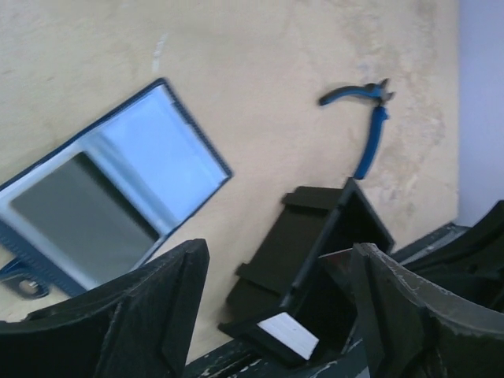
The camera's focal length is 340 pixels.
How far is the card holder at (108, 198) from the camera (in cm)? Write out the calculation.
Physical size ≈ 15.3 cm
Opposite edges: (19, 259), (203, 136)
Size in pixels = √((203 − 19)² + (259 − 136)²) = 221 px
Distance from the camera = focal length × physical size / size in pixels = 340 × 15.3 / 221 = 23.5 cm
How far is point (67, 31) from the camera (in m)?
0.228
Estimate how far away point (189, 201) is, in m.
0.288
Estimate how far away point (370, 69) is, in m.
0.480
